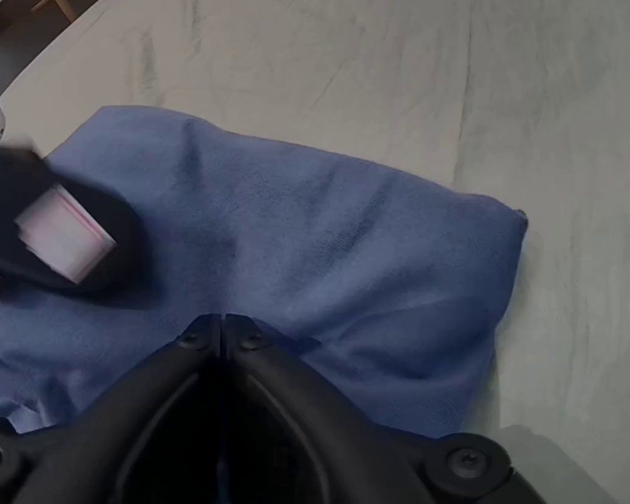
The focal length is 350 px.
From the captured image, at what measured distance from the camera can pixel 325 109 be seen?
0.186 m

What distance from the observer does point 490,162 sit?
0.472 feet

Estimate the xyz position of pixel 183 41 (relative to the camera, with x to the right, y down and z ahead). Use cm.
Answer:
(-13.0, -21.5, 29.2)

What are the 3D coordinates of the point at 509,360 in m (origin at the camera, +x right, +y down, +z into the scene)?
(0.068, 0.040, 0.110)

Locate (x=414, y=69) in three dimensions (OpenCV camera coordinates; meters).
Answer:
(0.063, -0.101, 0.182)

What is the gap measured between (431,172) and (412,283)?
62 mm

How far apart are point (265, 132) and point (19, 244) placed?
145mm

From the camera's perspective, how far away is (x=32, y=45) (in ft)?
4.306

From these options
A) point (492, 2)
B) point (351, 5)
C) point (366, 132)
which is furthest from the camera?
point (351, 5)

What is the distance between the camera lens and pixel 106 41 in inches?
15.49

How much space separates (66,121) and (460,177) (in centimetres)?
37.5

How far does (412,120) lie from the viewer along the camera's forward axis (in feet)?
0.545

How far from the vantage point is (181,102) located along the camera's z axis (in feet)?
0.761

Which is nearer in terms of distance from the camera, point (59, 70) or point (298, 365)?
point (298, 365)

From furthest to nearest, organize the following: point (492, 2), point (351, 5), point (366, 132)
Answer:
point (351, 5), point (492, 2), point (366, 132)

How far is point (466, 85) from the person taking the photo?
0.546ft

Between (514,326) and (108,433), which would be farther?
(514,326)

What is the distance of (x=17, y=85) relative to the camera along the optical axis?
504 mm

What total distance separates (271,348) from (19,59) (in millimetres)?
2332

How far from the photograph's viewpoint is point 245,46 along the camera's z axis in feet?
0.807

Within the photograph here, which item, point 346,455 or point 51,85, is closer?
point 346,455

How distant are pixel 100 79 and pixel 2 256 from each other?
0.353 m

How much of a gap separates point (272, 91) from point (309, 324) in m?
0.156
